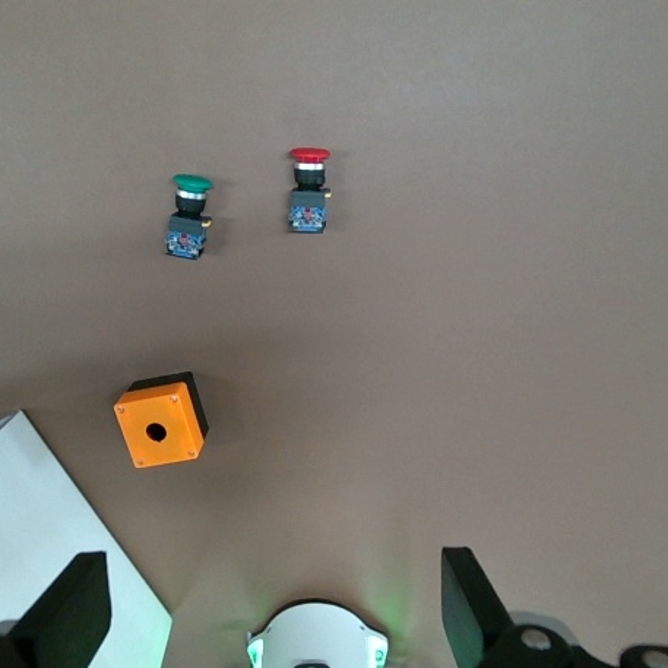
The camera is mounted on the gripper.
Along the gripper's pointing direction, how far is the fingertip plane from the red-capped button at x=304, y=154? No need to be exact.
~40 centimetres
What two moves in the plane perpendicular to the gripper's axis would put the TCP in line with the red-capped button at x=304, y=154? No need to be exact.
1 centimetre right, 20 centimetres up
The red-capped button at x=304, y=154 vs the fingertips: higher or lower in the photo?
higher
